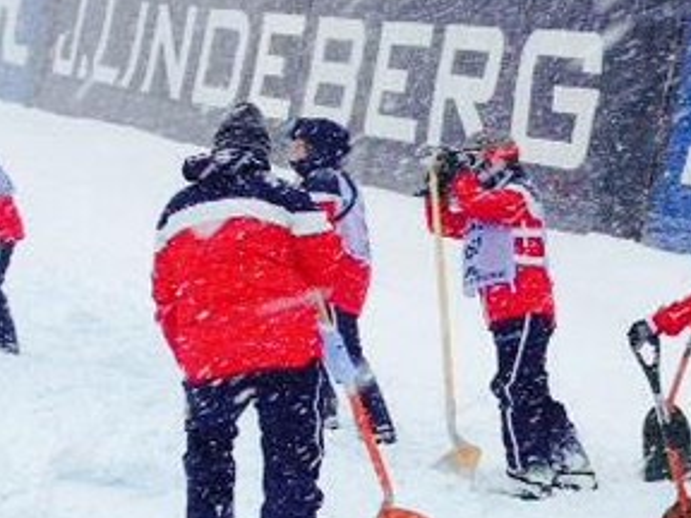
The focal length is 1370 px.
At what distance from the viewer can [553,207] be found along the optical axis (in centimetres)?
1278

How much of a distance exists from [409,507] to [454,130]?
318 inches

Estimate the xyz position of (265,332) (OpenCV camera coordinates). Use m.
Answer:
(-0.28, 0.27, 5.05)

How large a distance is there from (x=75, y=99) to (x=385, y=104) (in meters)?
8.08

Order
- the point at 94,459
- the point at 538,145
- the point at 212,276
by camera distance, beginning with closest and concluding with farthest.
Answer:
the point at 212,276
the point at 94,459
the point at 538,145

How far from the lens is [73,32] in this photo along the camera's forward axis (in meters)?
22.4

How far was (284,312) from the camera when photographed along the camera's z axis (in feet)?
16.6

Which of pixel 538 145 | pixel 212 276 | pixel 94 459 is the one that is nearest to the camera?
pixel 212 276

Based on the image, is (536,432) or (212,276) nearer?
(212,276)

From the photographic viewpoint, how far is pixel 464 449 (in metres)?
7.12

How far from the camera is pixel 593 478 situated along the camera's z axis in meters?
6.90

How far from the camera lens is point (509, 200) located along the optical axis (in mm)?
6760

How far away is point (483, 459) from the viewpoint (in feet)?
24.4

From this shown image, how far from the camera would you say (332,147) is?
718 cm

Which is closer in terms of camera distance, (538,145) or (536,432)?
(536,432)

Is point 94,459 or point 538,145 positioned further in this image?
point 538,145

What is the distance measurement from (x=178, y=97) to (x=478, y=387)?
1117 centimetres

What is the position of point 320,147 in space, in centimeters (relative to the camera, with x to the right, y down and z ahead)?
(-12, -56, 715)

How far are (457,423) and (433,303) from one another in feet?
11.0

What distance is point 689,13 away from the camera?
1167 cm

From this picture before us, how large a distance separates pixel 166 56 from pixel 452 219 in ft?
43.3

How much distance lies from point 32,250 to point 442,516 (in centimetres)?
694

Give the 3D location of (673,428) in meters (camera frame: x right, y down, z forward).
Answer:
(1.51, 0.78, 6.19)
